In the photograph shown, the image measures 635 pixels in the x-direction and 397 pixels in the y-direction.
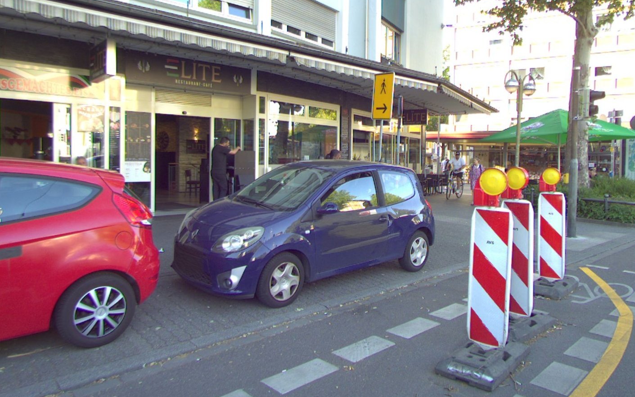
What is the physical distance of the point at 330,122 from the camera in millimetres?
13453

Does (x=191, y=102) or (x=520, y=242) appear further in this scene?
(x=191, y=102)

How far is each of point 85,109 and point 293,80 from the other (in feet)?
17.6

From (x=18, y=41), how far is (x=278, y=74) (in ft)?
18.6

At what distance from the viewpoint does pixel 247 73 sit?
10846mm

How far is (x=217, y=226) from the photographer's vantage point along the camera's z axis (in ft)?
15.4

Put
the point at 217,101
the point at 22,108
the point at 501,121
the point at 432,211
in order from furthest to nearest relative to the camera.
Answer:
the point at 501,121 > the point at 22,108 > the point at 217,101 > the point at 432,211

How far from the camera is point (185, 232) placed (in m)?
4.99

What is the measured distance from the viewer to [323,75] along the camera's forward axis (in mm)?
11703

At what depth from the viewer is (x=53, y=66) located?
27.0 ft

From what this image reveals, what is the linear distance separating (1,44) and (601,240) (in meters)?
11.4

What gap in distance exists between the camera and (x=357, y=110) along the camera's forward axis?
14.9 m

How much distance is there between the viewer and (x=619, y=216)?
35.3 ft

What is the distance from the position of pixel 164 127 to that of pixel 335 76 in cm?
944

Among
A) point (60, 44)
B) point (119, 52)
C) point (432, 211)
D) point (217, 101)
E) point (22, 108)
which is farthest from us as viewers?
point (22, 108)

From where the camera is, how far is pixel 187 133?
54.5 feet

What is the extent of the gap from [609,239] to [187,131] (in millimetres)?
13547

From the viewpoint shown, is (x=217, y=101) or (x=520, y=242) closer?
(x=520, y=242)

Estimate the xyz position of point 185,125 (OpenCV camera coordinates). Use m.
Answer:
(-4.92, -2.61, 16.54)

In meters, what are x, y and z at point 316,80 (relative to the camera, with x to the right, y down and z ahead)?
(-0.04, -3.28, 12.72)

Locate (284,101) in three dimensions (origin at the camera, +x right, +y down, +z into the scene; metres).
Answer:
(-0.91, -2.60, 12.30)

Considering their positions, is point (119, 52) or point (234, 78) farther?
point (234, 78)

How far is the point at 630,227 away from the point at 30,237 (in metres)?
11.5
